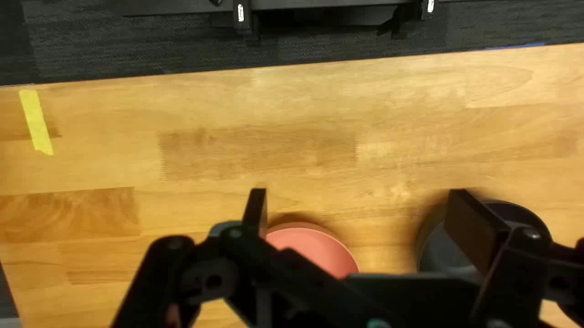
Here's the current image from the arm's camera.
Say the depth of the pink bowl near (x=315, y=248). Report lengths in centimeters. It's about 49.5 centimeters away.
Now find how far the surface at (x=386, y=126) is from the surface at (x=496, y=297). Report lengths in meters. 0.390 meters or so.
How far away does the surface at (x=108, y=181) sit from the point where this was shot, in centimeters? About 47.8 centimeters from the camera.
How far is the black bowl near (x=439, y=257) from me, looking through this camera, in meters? It's 0.493 meters away.
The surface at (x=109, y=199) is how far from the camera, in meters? Looks like 0.485 meters.
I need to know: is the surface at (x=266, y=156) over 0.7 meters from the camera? No
